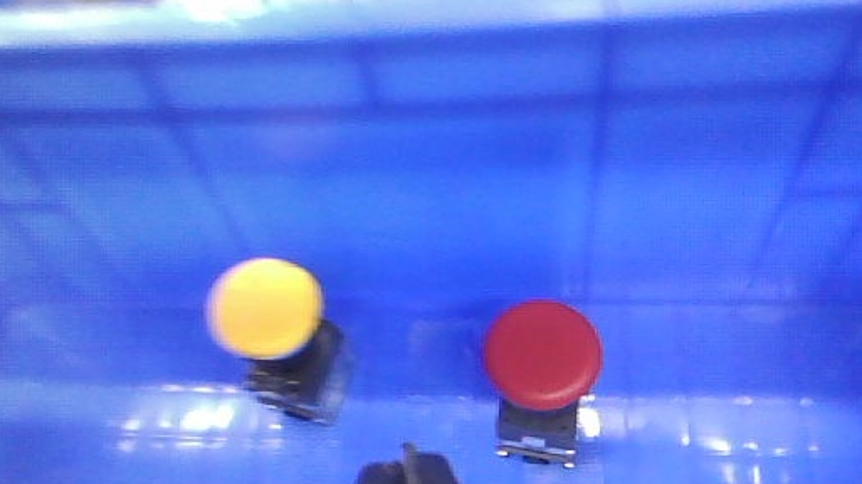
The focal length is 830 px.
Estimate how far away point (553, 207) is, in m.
0.303
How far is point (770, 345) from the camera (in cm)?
34.4
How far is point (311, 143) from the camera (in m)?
0.282
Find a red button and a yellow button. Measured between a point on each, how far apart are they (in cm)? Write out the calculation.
Red button: at (541, 348), depth ≈ 27.6 cm
Yellow button: at (266, 303), depth ≈ 29.7 cm
Gap across the image ≈ 9.6 cm
Depth gap = 29.7 - 27.6 = 2.1 cm
Distance = √(gap across the image² + depth gap²) = √(9.6² + 2.1²) = 9.8 cm
